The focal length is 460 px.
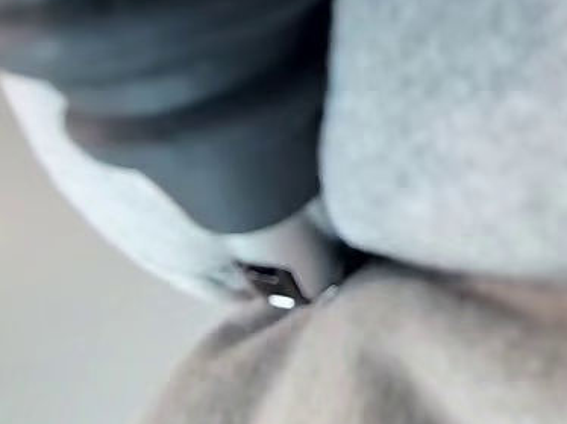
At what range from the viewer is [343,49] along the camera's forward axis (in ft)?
0.195

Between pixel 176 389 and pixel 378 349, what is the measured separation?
0.157ft

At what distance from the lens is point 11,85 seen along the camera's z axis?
0.277ft

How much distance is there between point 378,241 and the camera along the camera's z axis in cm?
7.2

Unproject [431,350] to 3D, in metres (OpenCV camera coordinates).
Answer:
(0.021, 0.020, 0.064)

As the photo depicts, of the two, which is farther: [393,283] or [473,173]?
[393,283]

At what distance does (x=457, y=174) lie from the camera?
5.5 centimetres

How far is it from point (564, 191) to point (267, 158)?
1.50 inches

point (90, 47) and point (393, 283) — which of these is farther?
point (393, 283)

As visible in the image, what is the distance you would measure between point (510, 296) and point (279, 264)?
4.0 centimetres

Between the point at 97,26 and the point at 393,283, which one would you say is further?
the point at 393,283

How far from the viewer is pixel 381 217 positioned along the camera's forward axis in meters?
0.068

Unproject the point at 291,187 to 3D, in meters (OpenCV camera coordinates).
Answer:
(0.001, -0.004, 0.070)

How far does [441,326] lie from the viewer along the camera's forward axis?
0.210 feet

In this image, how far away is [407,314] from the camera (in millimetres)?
69

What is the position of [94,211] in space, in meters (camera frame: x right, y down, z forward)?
(-0.037, 0.000, 0.098)

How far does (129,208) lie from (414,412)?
0.062 metres

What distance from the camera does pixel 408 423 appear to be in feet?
0.207

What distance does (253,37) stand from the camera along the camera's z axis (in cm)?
5.5

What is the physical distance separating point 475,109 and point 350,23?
2.0 centimetres
